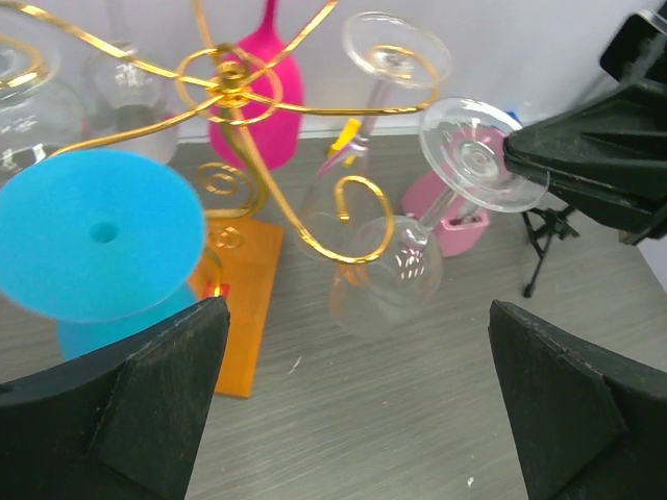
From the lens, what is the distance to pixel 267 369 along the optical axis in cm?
50.6

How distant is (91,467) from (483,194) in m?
0.180

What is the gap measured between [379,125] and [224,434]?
522 millimetres

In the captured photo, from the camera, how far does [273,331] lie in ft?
1.736

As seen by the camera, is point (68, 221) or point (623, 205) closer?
point (68, 221)

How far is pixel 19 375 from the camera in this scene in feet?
1.451

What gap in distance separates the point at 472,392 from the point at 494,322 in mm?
465

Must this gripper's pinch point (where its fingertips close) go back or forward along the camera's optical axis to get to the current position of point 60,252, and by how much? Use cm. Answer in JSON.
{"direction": "forward", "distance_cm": 2.3}

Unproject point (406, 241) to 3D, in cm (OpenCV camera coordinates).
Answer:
(4.4, -0.5, 26.6)

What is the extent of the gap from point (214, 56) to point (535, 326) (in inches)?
8.66

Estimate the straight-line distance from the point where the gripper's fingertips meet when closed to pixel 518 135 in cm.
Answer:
12.5

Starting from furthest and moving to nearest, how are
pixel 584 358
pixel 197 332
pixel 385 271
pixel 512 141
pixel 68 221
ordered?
pixel 385 271 → pixel 512 141 → pixel 68 221 → pixel 197 332 → pixel 584 358

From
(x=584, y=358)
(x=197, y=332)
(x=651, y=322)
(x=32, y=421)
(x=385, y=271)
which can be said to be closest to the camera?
(x=32, y=421)

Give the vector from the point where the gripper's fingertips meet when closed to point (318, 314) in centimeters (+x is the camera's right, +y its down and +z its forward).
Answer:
(-2.5, 6.0, 40.5)

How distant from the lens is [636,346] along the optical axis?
0.673 metres

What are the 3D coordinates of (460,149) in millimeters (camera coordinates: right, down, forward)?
(60, -48, 209)

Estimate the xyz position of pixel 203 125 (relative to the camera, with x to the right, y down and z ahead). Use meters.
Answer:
(-0.175, -0.170, 0.625)

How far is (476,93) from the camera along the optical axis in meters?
0.760

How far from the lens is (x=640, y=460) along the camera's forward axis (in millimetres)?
64

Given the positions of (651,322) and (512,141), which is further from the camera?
(651,322)

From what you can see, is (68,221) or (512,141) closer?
(68,221)

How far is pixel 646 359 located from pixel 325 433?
52.8cm

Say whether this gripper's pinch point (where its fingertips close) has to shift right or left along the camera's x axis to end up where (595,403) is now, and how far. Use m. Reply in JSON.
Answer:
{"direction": "right", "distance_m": 0.040}

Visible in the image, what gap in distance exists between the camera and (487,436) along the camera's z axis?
1.757 feet

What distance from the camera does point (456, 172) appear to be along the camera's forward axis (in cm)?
20.4

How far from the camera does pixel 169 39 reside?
1.668 ft

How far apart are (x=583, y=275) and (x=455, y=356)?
11.94 inches
